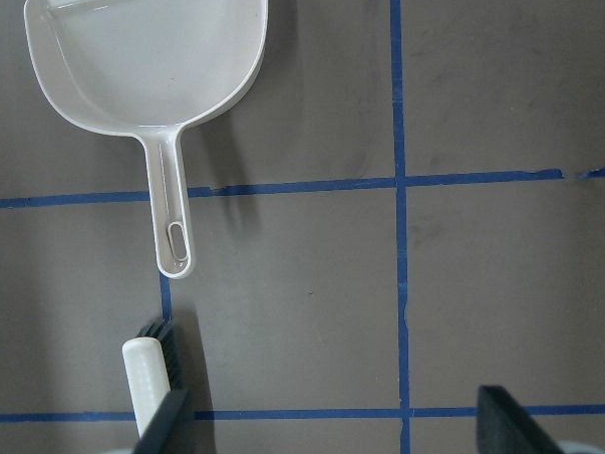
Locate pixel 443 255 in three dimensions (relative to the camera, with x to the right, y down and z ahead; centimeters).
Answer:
(14.0, 2.8, 46.0)

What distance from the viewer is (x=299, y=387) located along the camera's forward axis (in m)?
0.486

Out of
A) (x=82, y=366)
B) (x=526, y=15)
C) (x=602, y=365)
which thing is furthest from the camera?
(x=82, y=366)

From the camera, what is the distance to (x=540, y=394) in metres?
0.469

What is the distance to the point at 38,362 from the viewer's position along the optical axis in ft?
1.655

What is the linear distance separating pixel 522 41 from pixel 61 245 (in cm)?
50.1

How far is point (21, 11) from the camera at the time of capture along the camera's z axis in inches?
18.21

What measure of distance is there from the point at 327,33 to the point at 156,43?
168 mm

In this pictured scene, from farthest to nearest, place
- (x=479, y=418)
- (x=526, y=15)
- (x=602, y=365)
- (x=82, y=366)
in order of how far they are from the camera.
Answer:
(x=82, y=366) → (x=602, y=365) → (x=526, y=15) → (x=479, y=418)

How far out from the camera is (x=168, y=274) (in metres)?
0.381

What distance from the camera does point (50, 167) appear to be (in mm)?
479

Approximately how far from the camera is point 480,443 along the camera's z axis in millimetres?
144

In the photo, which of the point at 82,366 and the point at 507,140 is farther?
the point at 82,366

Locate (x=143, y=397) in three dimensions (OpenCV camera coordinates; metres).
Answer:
(-0.151, 0.162, 0.442)

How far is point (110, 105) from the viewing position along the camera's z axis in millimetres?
467

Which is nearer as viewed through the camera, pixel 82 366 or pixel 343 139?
pixel 343 139

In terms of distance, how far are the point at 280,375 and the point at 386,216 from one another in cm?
19.9

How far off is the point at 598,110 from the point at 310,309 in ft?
1.100

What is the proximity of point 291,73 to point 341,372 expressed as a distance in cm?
30.5

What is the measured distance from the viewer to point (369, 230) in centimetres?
46.3

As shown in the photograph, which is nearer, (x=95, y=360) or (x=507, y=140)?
(x=507, y=140)

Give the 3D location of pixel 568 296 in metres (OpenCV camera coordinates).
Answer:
(0.262, 0.069, 0.456)

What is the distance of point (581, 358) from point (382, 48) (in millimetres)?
363
